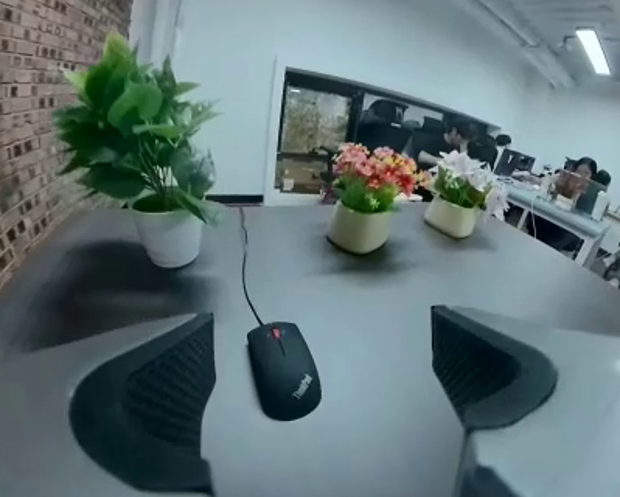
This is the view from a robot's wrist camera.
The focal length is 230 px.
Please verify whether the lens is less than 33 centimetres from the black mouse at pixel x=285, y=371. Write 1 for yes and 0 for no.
1
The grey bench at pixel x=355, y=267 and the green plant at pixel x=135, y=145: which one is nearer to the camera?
green plant
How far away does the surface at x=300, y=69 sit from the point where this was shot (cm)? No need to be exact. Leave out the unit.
174
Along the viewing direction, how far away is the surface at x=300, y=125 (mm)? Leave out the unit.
2250
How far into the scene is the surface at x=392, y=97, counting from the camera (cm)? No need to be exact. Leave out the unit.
226
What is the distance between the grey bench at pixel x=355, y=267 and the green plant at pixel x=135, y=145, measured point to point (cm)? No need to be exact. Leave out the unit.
36
